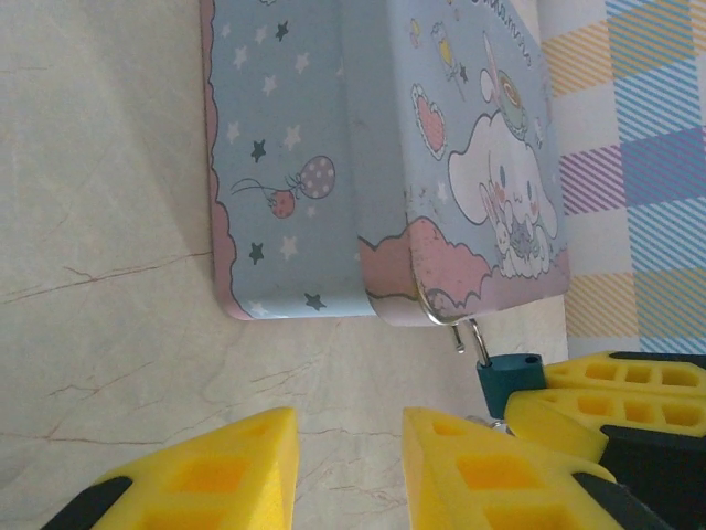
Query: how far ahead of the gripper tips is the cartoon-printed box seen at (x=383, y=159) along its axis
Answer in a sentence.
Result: Looking down the gripper's axis, the fingertips are behind the cartoon-printed box seen at (x=383, y=159) by 1.4 inches.
